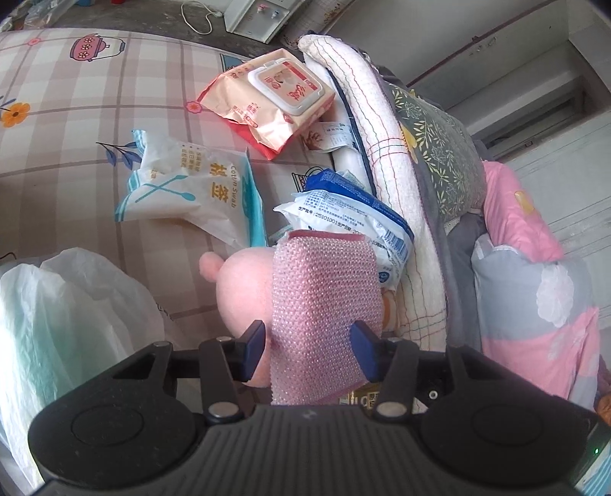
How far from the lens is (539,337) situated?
1.178ft

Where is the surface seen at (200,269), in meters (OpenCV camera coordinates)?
(-0.089, 0.006, 0.223)

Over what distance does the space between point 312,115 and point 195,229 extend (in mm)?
194

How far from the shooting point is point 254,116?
0.268 metres

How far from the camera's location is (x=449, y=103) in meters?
2.236

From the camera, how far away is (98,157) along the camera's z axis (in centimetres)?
19.1

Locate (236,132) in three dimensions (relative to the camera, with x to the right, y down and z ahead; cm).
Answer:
(-8.2, -14.6, 29.4)

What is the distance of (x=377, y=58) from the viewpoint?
1667 mm

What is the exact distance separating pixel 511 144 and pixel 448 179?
12.705 ft

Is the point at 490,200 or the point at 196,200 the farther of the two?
the point at 490,200

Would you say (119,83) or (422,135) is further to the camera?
(422,135)

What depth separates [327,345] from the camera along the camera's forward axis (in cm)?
14.3

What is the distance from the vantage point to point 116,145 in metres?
0.204

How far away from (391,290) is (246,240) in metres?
0.144

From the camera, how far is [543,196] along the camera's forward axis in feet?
5.810

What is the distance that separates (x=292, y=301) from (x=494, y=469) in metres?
0.116

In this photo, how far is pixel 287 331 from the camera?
14.0 centimetres

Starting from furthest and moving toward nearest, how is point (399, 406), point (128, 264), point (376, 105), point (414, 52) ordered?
1. point (414, 52)
2. point (376, 105)
3. point (128, 264)
4. point (399, 406)

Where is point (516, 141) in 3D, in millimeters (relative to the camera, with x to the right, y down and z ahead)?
(2838, -1659, 2913)

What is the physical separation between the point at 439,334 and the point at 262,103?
13.24 inches

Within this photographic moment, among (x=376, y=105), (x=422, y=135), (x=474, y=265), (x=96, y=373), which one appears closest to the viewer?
(x=96, y=373)

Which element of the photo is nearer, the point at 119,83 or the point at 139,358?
the point at 139,358

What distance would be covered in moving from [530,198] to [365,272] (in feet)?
2.498
